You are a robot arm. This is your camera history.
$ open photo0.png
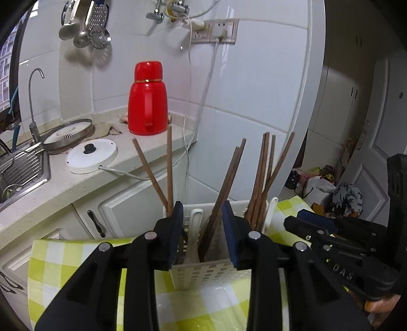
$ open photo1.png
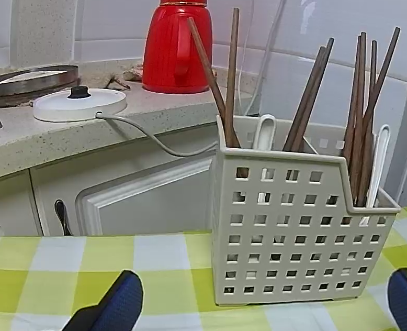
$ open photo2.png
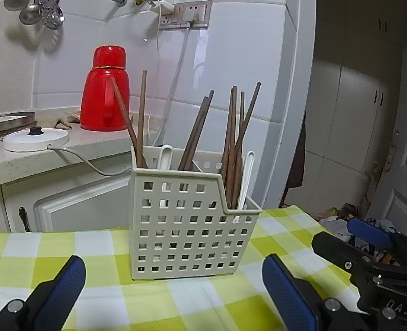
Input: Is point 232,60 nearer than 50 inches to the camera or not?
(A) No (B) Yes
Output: B
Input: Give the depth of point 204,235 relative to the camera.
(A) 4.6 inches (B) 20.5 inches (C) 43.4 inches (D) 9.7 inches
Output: D
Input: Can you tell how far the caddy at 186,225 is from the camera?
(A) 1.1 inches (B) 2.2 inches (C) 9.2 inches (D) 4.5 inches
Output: C
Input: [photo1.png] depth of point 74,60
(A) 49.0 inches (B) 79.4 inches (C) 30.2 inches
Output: C
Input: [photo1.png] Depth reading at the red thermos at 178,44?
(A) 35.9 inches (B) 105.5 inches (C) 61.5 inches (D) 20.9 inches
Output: D
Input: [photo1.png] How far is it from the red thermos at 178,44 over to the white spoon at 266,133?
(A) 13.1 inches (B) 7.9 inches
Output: A
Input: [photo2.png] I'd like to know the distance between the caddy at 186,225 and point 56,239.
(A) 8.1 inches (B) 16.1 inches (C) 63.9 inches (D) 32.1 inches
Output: A
